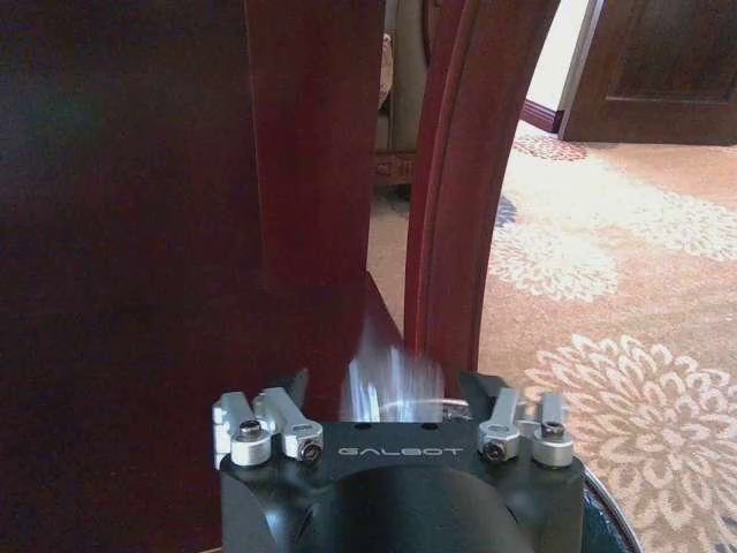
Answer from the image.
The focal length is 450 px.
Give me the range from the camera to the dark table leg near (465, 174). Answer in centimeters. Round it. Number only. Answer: 35
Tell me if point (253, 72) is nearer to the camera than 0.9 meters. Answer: yes
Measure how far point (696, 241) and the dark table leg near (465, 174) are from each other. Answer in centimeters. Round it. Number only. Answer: 115
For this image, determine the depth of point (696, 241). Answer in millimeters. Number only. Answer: 1181
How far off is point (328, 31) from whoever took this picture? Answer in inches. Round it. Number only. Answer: 24
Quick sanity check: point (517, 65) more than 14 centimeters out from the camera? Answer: yes
